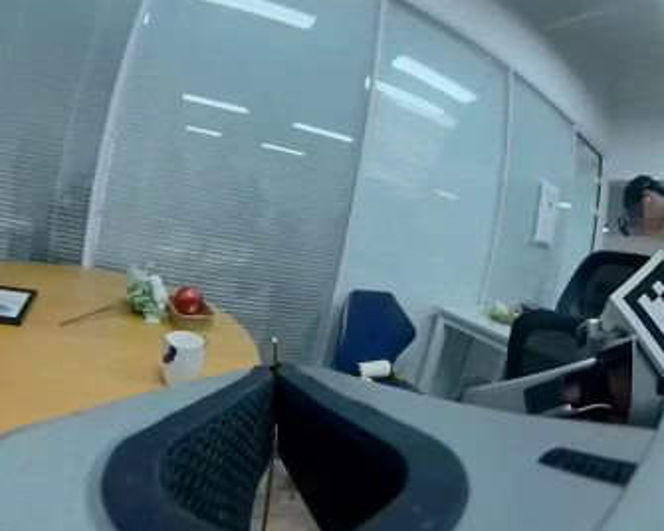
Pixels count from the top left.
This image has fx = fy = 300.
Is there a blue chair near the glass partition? Yes, a blue chair stands in front of the glass partition.
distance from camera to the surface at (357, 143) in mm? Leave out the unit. 1335
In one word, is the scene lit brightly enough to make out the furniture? Yes
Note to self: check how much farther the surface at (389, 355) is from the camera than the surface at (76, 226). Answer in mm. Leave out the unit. 607
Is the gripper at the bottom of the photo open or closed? The gripper appears closed, with its two fingers meeting around a thin rod.
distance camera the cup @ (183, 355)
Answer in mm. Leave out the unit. 467
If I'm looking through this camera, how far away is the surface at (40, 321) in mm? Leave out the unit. 477
